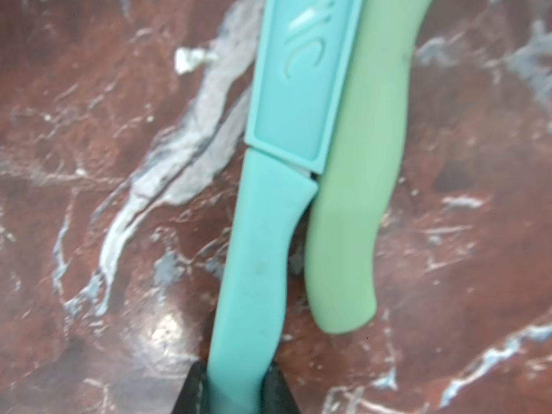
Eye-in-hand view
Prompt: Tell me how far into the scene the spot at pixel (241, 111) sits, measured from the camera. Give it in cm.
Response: It's 7.8 centimetres away.

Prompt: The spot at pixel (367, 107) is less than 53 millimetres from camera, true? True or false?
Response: False

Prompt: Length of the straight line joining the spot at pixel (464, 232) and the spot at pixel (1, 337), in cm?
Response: Looks like 14.9 centimetres.

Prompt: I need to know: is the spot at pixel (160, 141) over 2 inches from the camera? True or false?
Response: True

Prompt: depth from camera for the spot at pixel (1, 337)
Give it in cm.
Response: 8.8 centimetres from the camera.

